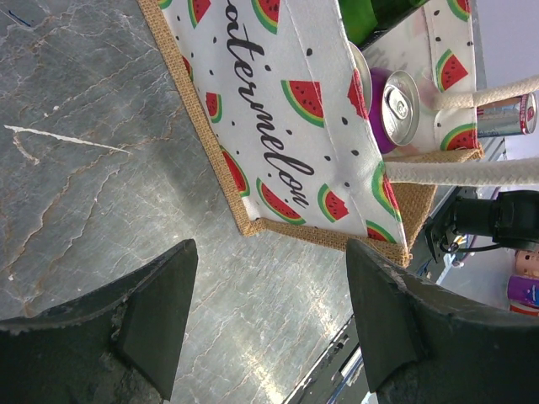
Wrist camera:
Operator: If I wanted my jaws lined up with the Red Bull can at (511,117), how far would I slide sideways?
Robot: It comes to 31 cm right.
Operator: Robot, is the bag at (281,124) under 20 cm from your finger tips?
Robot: yes
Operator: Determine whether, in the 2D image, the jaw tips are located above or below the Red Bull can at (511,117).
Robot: In the 2D image, the jaw tips are below the Red Bull can at (511,117).
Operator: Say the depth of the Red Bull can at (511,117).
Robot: It's about 41 cm away.
